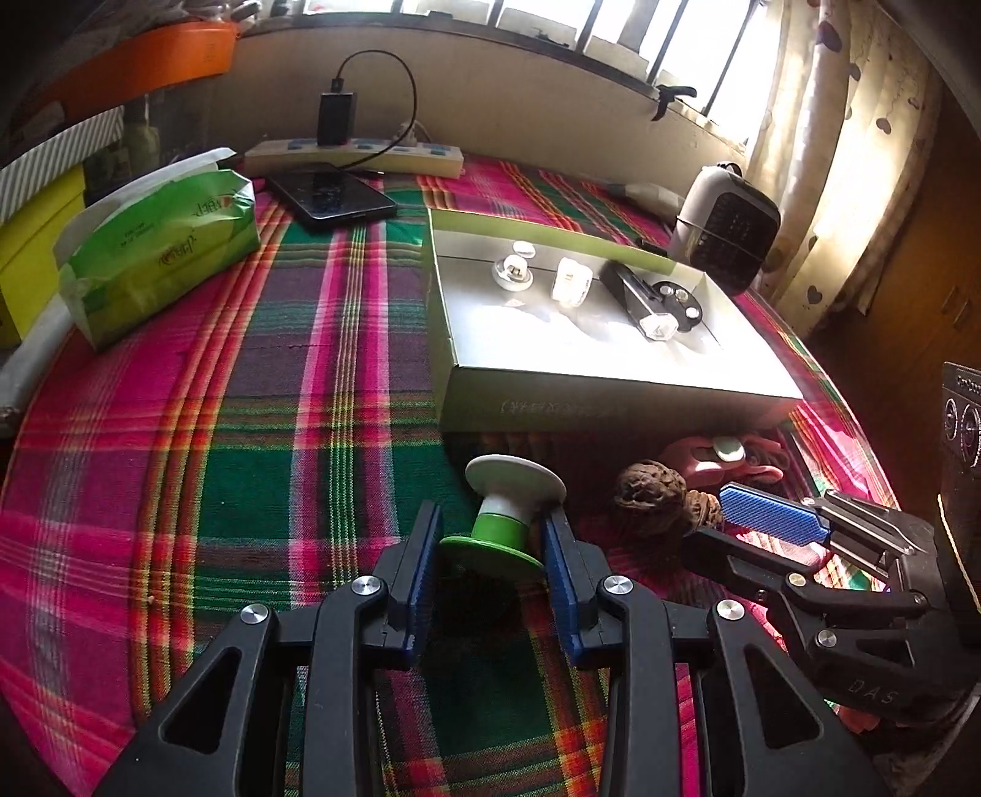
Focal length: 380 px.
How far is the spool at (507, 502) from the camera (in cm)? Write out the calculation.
Actual size ≈ 3.7 cm
Endpoints: (486, 575), (521, 458)
Apparent size = √((521 - 486)² + (575 - 458)²) = 122 px
Distance = focal length · actual size / apparent size = 380 · 3.7 / 122 = 11.5 cm
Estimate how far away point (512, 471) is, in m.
0.11
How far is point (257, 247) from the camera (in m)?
0.20
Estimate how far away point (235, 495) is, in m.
0.11
